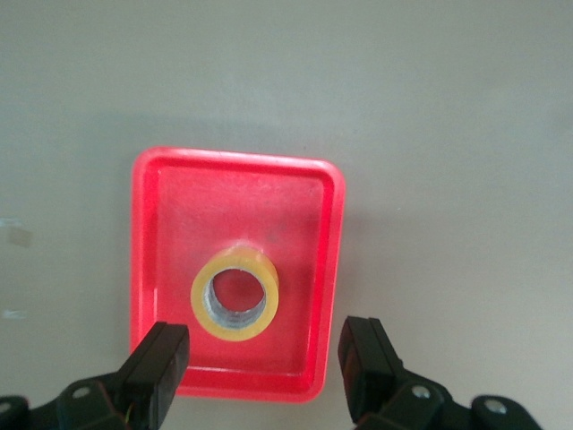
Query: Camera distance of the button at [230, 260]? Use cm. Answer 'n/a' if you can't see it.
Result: n/a
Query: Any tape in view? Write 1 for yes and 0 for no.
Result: 1
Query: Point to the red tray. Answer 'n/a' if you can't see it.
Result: [304, 215]
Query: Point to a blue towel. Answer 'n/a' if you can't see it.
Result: n/a
